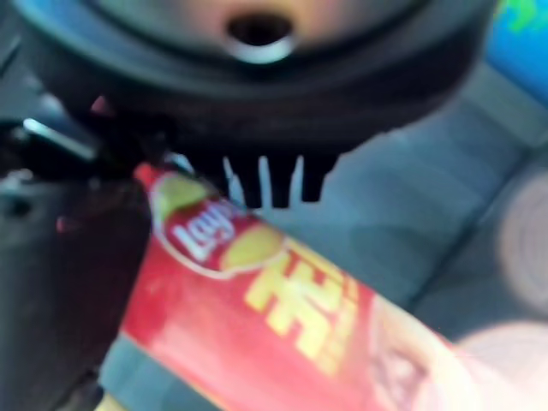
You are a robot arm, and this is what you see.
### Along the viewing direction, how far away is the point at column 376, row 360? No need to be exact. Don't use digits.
nine centimetres

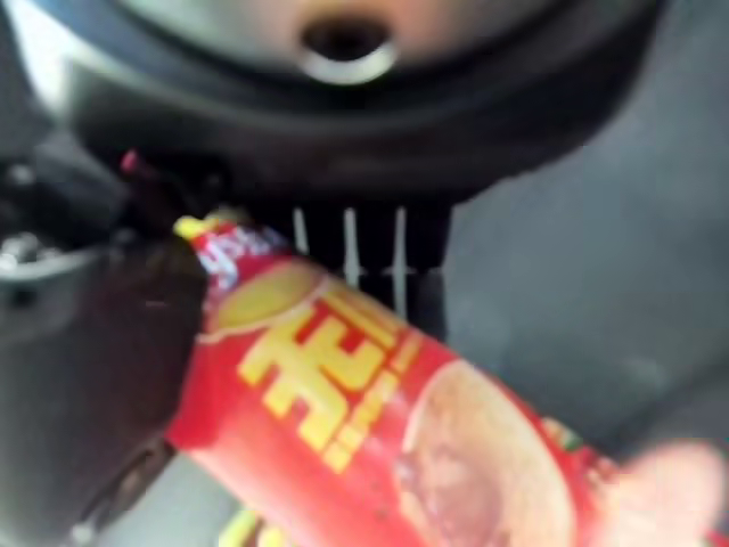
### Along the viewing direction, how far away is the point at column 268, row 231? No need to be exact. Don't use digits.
eight centimetres

